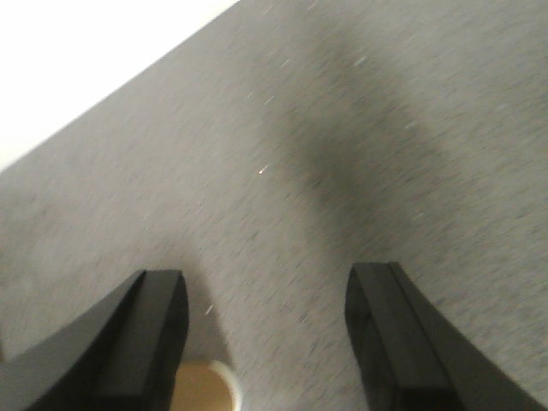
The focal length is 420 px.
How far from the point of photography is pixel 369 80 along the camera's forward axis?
397 millimetres

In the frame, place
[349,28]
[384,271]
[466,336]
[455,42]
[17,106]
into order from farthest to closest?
1. [17,106]
2. [349,28]
3. [455,42]
4. [466,336]
5. [384,271]

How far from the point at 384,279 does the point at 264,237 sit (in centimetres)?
30.8

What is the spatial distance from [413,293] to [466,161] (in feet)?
0.931

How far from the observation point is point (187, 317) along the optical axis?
11.0 cm

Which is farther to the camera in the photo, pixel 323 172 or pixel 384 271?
pixel 323 172

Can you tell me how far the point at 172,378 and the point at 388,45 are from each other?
376 millimetres

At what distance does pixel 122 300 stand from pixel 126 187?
0.426 meters

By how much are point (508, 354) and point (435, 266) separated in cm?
7.5

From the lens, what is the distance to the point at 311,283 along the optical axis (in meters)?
0.375

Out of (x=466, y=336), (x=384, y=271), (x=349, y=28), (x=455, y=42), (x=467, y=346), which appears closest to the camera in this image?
(x=467, y=346)

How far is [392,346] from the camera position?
79 mm

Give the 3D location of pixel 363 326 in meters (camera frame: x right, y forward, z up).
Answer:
(0.022, 0.093, -0.030)

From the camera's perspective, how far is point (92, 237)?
1.651 feet

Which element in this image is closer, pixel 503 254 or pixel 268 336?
pixel 503 254

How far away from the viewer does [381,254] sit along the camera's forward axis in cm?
35.4

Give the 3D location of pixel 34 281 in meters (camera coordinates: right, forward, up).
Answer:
(-0.283, 0.527, -0.113)

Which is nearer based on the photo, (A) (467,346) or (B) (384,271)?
(A) (467,346)

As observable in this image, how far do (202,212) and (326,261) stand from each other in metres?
0.144

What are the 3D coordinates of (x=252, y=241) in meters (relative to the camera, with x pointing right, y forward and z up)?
(-0.011, 0.409, -0.050)

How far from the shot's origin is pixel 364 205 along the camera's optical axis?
1.216 feet

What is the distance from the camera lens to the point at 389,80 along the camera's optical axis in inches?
15.27

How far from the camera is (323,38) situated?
1.412 ft
